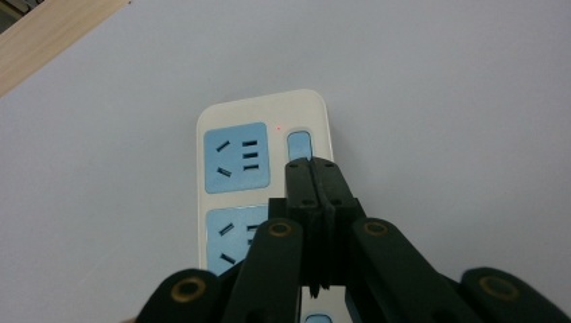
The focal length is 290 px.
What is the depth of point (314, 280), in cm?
7.9
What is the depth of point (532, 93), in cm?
15.7
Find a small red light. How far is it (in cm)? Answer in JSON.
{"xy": [279, 127], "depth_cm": 14.8}
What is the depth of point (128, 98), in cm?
20.8
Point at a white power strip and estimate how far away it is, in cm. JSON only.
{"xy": [236, 195], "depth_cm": 14.4}
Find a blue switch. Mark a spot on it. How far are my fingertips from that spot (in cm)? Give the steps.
Where the fingertips would meet: at (310, 181), depth ≈ 11.4 cm
Blue switch: at (296, 143), depth ≈ 14.4 cm
Forward = object depth − fingertip depth = 14.4 − 11.4 = 3.0 cm
Right of the fingertips ≈ -0.4 cm
Down from the fingertips ≈ -1.7 cm
Total distance = √(forward² + right² + down²) = √(3.0² + (-0.4)² + (-1.7)²) = 3.5 cm
